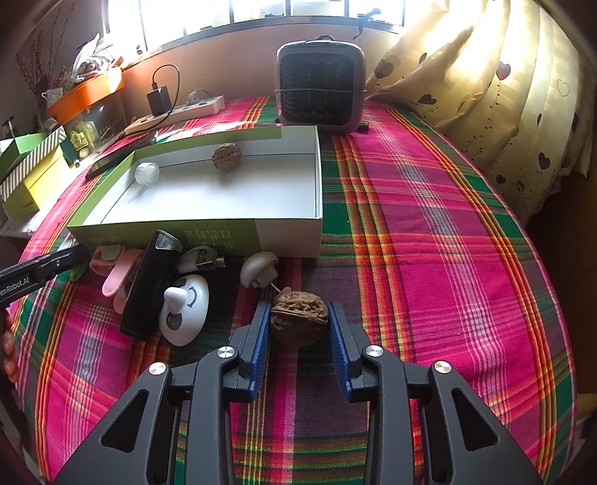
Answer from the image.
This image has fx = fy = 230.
I need the actual distance from pixel x=393, y=221 to pixel x=438, y=267, not the on-screen one. (in inches) -> 2.1 in
Is pixel x=475, y=359 nearer than 2 in to the camera or not? Answer yes or no. -> no
Estimate the camera's range to pixel x=352, y=113. (in inches) -> 9.6 in
Give me the depth of pixel x=365, y=357. (in inches) -> 2.9 in
Pixel x=438, y=267 and pixel x=393, y=221: which one is nearer to the camera? -> pixel x=438, y=267
Distance of pixel x=167, y=252 from the lens? (in inches) -> 4.8 in
